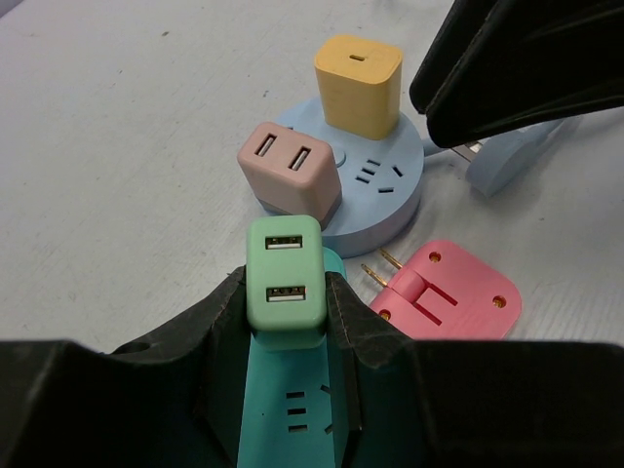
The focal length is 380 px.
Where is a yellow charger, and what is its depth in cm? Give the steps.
Pixel: (358, 70)
Edges: (354, 133), (359, 38)
Size in the image = √((359 - 354)² + (133 - 38)²) = 95 px
Physical size ≈ 4.8 cm
Depth = focal length × physical size / size in the image = 380 × 4.8 / 95 = 19.2 cm
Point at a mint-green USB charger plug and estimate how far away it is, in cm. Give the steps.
Pixel: (287, 306)
Edges: (284, 215), (287, 348)
Size in the image = √((287 - 284)² + (348 - 215)²) = 133 px
Physical size ≈ 4.5 cm
Depth = focal length × physical size / size in the image = 380 × 4.5 / 133 = 12.9 cm
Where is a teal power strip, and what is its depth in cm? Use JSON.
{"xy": [287, 411], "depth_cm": 14.7}
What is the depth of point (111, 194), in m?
0.275
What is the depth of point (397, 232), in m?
0.214
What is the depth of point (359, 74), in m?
0.185
